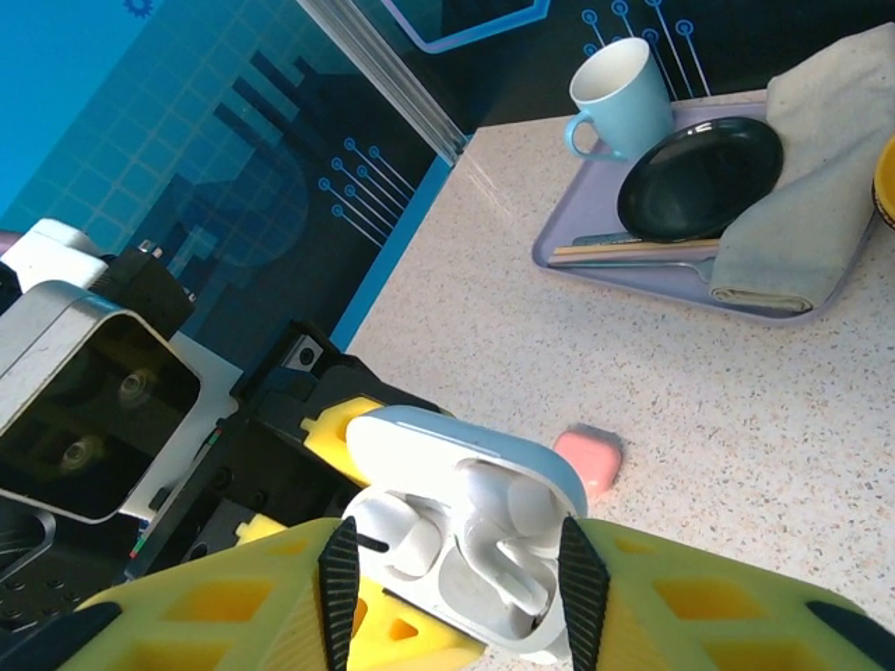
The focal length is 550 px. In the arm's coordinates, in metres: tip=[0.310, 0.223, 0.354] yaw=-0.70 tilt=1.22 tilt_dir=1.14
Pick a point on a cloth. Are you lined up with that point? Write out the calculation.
Cloth: pixel (788, 250)
Where the gripper would land if lowered vertically: below the picture
Error right in the picture ≈ 0.092 m
Error up in the picture ≈ 0.276 m
Picture right, in the arm's axes = (cos(yaw), sin(yaw)) = (cos(-0.70), sin(-0.70)) = (0.765, -0.644)
Picture up, in the arm's axes = (-sin(yaw), cos(yaw)) = (0.644, 0.765)
Move = error right × picture right + error up × picture up = 0.092 × (0.765, -0.644) + 0.276 × (0.644, 0.765) = (0.248, 0.152) m
Goal = tip + move = (0.310, 0.223) + (0.248, 0.152) = (0.558, 0.375) m
Distance to move = √(0.248² + 0.152²) = 0.291 m
Lined up (within 0.02 m)? 0.291 ≥ 0.02, so no
